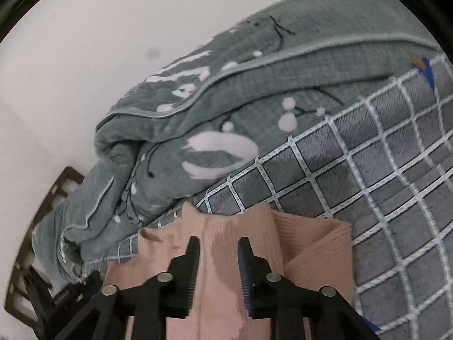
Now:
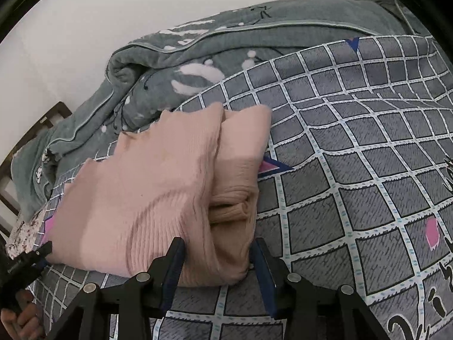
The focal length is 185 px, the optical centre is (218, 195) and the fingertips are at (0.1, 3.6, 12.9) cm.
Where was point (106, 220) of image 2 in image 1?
out of view
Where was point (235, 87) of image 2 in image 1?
[281, 171]
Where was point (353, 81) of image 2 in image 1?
[431, 133]
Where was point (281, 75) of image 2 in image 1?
[348, 145]
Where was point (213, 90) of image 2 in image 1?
[248, 177]
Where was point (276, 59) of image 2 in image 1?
[338, 119]
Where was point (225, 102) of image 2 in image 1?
[270, 196]
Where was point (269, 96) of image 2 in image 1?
[334, 181]
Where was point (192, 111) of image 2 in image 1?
[228, 213]
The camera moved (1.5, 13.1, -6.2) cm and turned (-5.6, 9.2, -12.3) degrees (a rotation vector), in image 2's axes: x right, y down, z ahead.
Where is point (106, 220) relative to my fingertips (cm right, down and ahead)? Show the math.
Same point in image 1: out of view, so can't triangulate
Depth by eye: about 15.3 cm
Right of the camera: about -10.7 cm
Down from the camera: about 2.3 cm
Offset = (right, down, depth) - fingertips = (-10.7, 2.3, 15.3) - (0.1, 3.6, 12.9) = (-10.8, -1.3, 2.4) cm
Is that point where the fingertips would close? no
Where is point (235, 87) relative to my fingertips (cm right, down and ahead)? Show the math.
Same point in image 1: (281, 171)
Lens distortion: too large to triangulate
Depth by eye: about 23.8 cm
Right of the camera: about 2.4 cm
Down from the camera: about -16.0 cm
Offset = (right, down, depth) - fingertips = (2.4, -16.0, 23.8) - (0.1, 3.6, 12.9) = (2.3, -19.6, 10.9) cm
Is that point where the fingertips would close? no
